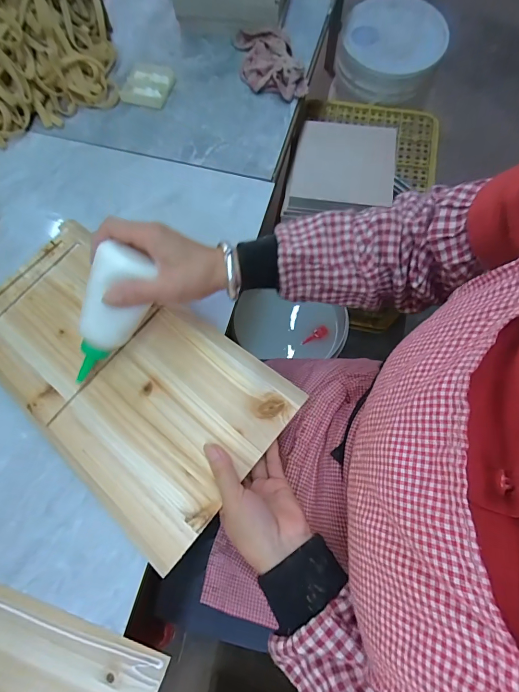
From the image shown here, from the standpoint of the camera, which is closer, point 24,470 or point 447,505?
point 447,505

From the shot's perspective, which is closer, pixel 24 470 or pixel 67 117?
pixel 24 470

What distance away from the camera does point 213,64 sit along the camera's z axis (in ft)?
1.923

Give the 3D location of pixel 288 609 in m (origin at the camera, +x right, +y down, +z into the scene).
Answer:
(0.023, 0.208, 0.279)

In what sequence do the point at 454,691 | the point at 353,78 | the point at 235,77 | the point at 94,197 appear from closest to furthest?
the point at 454,691 → the point at 94,197 → the point at 235,77 → the point at 353,78

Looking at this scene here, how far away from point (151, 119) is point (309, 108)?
0.703 meters

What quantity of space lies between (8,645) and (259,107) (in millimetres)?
742

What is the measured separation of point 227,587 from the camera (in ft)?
1.573

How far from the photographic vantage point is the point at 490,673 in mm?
133

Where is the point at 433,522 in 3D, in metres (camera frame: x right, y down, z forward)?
(0.081, 0.082, 0.164)

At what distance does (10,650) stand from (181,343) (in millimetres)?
347

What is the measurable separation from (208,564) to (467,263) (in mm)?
499

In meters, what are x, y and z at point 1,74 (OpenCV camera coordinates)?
(-0.380, -0.399, 0.513)

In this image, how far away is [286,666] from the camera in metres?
0.273

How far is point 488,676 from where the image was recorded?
13.3cm

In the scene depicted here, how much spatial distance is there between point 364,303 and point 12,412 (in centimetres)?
43.0

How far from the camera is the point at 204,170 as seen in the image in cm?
52.2

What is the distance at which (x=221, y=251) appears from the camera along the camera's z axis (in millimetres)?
352

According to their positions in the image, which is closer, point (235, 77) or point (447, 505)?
point (447, 505)

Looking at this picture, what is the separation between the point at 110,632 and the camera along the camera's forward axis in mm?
359

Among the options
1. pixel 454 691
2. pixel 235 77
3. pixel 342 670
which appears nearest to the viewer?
pixel 454 691

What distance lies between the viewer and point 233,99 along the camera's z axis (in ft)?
1.817

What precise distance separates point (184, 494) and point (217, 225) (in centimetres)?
35.0
